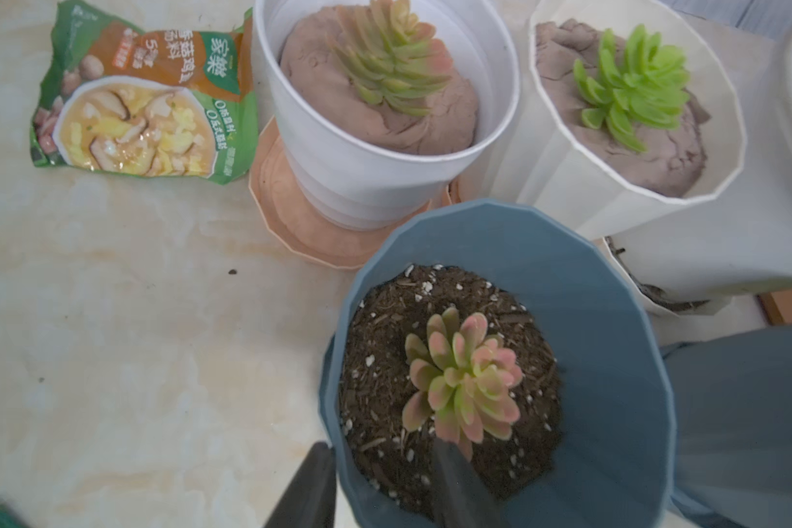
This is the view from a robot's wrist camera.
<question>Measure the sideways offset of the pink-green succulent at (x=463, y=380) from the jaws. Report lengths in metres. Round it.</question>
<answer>Right 0.04 m.</answer>
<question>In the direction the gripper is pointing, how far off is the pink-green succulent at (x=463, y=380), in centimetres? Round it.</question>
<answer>Roughly 5 cm.</answer>
